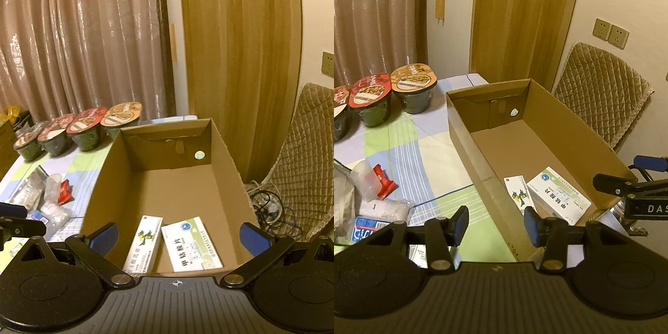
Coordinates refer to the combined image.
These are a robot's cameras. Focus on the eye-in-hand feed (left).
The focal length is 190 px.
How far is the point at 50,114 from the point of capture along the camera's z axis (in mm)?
1395

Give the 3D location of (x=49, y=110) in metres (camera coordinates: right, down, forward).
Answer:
(-1.003, -0.494, 1.374)

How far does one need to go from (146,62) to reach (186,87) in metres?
0.806

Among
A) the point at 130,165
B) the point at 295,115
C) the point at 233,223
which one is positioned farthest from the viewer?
the point at 295,115

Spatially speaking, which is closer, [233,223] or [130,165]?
[233,223]

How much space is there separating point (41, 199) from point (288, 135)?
877 millimetres

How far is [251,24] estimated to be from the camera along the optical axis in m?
0.496

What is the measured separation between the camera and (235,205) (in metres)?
0.269

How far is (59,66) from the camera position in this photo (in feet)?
3.861

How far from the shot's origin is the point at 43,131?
60.0cm

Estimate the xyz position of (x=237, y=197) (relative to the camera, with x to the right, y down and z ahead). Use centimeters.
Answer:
(9.8, 4.1, 25.3)

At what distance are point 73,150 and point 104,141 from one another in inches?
4.67

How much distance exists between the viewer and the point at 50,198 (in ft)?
1.337

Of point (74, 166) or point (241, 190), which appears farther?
point (74, 166)

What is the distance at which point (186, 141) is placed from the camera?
16.76 inches

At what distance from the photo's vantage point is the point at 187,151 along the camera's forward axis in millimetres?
444

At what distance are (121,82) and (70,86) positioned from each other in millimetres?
422
